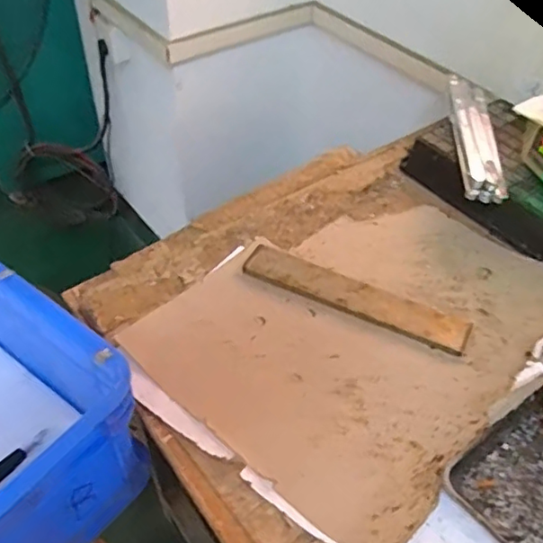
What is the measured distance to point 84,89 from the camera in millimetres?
2127

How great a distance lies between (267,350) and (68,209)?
1572mm

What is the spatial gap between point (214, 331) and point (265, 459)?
0.182m

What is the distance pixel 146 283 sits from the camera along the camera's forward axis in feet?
2.535

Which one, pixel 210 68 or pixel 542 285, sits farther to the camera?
pixel 210 68

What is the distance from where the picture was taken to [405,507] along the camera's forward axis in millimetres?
557

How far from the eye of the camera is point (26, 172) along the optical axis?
194.4 cm

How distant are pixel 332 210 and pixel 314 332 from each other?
0.789ft

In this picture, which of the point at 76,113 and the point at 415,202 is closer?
the point at 415,202

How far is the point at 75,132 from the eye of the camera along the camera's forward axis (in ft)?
7.269

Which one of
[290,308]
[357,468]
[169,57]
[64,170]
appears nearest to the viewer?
[357,468]

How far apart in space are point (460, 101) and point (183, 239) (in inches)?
20.28

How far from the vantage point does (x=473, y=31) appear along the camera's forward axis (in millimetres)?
1144

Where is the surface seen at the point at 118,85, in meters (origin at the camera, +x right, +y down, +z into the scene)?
(-0.411, -0.497, 1.555)

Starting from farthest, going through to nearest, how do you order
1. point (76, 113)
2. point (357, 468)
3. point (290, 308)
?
point (76, 113) > point (290, 308) > point (357, 468)

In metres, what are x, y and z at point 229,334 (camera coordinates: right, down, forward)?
(-0.052, 0.079, 0.723)

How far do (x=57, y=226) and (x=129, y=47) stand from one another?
3.009 feet

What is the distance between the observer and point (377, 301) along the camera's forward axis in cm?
75.1

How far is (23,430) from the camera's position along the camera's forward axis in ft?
2.425

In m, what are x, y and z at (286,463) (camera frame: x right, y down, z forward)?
(0.016, 0.201, 0.607)

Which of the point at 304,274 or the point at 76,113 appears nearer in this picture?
the point at 304,274

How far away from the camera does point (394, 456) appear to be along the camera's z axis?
615mm

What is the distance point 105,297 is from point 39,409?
0.558ft
